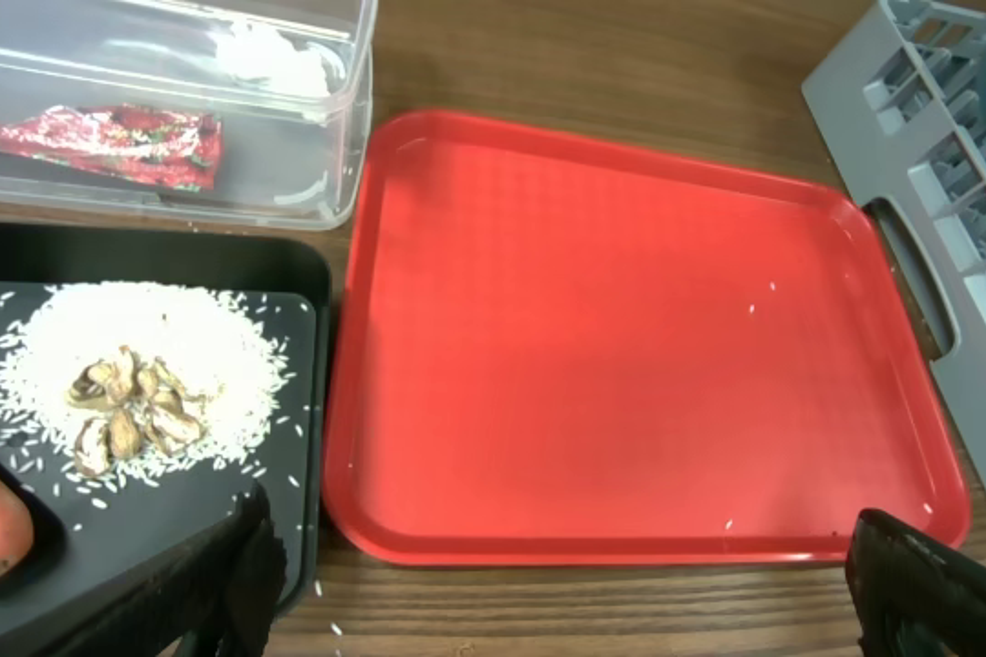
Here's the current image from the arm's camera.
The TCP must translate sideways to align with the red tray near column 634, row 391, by 4.3 cm right.
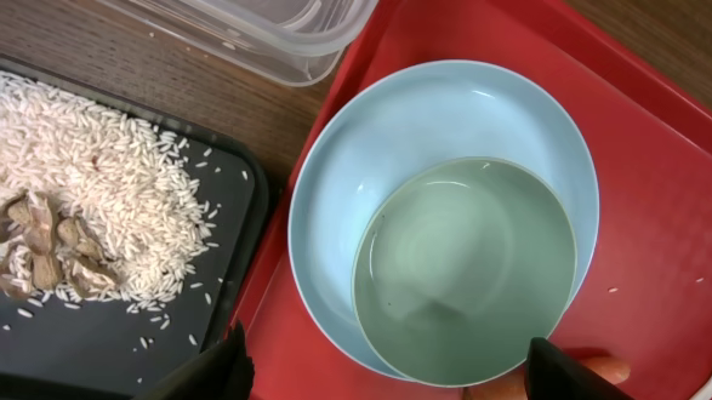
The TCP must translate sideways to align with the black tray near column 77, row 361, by 16.7 cm left.
